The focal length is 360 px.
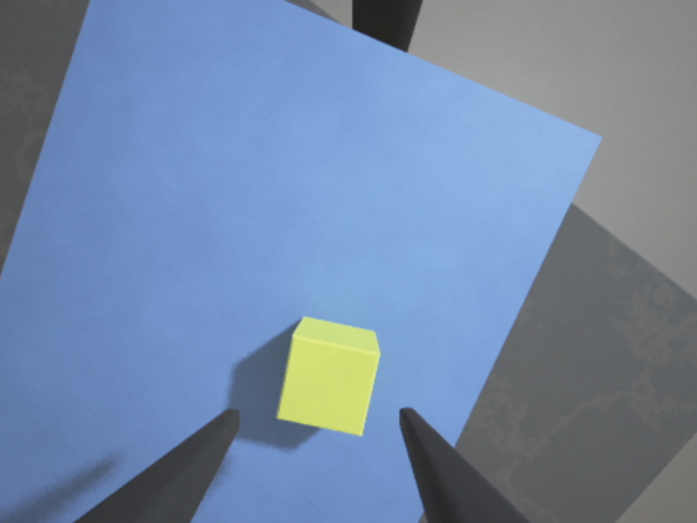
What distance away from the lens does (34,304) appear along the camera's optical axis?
246 millimetres

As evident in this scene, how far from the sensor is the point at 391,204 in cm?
23.9

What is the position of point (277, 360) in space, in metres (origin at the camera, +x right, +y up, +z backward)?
(-0.049, -0.068, -0.246)

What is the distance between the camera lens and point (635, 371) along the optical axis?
0.246m

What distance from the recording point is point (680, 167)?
39.54 inches

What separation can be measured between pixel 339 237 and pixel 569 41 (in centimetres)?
111.0

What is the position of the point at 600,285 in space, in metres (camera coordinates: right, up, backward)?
(0.168, -0.016, -0.243)

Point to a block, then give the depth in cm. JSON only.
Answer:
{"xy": [329, 376], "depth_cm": 19.7}

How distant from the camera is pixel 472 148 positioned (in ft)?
0.774

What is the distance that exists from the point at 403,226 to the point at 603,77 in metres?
1.097

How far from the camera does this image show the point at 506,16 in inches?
38.78

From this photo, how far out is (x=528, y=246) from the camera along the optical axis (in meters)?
0.239

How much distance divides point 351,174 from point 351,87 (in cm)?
5.5

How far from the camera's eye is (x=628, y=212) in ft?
3.325
